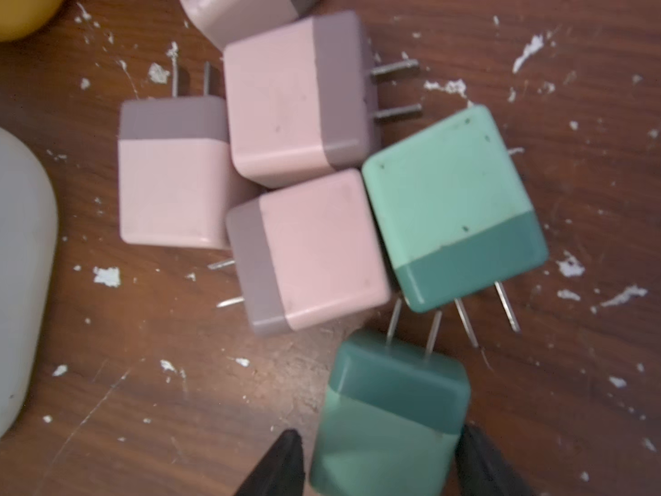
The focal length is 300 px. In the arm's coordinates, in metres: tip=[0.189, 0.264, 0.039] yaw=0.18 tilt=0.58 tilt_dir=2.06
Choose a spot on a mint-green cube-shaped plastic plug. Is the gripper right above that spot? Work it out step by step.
Mint-green cube-shaped plastic plug: pixel (451, 202)
Where the gripper would land: (371, 447)
Error right in the image ≈ 0.025 m
Error up in the image ≈ 0.070 m
Image right, in the arm's axes = (cos(yaw), sin(yaw)) = (cos(0.18), sin(0.18)) = (0.984, 0.179)
Image up, in the arm's axes = (-sin(yaw), cos(yaw)) = (-0.179, 0.984)
Move = error right × image right + error up × image up = 0.025 × (0.984, 0.179) + 0.070 × (-0.179, 0.984) = (0.012, 0.073) m
Goal = tip + move = (0.189, 0.264) + (0.012, 0.073) = (0.201, 0.337) m
Distance to move = √(0.012² + 0.073²) = 0.074 m
Lined up (within 0.02 m)? 0.074 ≥ 0.02, so no
